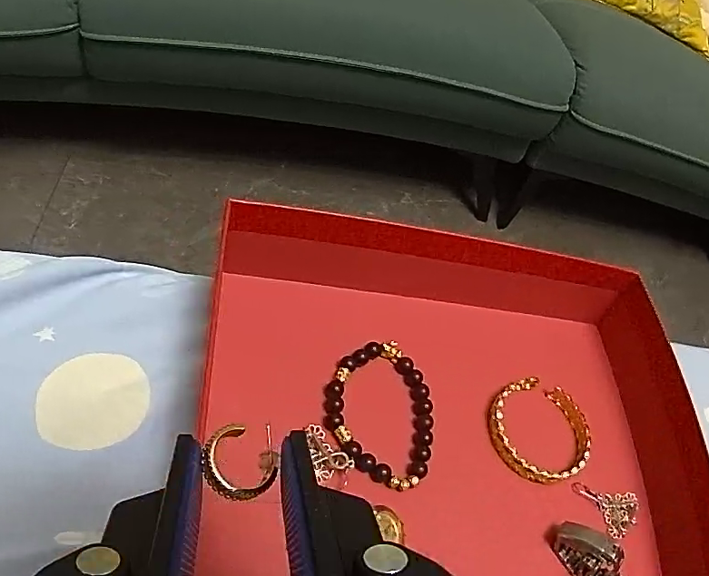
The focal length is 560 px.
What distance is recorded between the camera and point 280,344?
0.263m

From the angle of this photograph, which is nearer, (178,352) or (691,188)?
(178,352)

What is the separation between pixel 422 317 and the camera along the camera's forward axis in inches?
11.77

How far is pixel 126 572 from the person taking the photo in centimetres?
6.9

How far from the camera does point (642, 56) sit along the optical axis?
0.846 metres

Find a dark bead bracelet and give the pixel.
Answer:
[379,414]

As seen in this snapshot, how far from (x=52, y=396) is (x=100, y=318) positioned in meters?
0.047

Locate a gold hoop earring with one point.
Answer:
(240, 463)

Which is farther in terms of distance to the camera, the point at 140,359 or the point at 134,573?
the point at 140,359

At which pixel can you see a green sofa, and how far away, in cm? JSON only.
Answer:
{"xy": [242, 4], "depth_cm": 63.9}

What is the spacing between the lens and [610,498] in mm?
255

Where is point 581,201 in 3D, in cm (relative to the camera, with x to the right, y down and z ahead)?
(51.8, -19.4, 119.4)

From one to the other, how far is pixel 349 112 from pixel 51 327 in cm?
62.1

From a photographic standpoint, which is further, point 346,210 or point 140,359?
point 346,210

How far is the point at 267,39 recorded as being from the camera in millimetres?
656

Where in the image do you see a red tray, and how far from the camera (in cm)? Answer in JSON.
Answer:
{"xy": [422, 250], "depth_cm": 28.2}

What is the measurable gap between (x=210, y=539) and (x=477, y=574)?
11.4 cm

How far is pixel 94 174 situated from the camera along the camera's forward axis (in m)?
0.862

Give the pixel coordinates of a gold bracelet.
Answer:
[540, 442]

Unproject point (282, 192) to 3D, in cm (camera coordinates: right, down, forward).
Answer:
(-11.9, -16.2, 94.0)

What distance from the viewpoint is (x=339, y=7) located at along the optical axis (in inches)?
26.43

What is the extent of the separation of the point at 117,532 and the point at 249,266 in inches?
8.00
